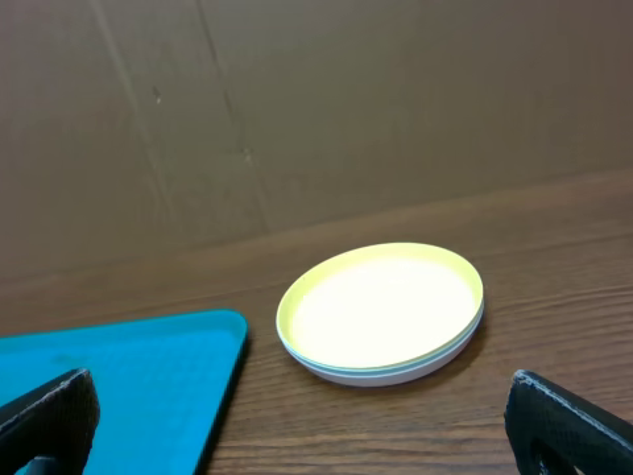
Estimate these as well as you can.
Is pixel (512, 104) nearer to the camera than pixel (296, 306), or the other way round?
pixel (296, 306)

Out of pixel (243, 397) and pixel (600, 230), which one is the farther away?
pixel (600, 230)

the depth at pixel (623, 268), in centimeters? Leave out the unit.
39.2

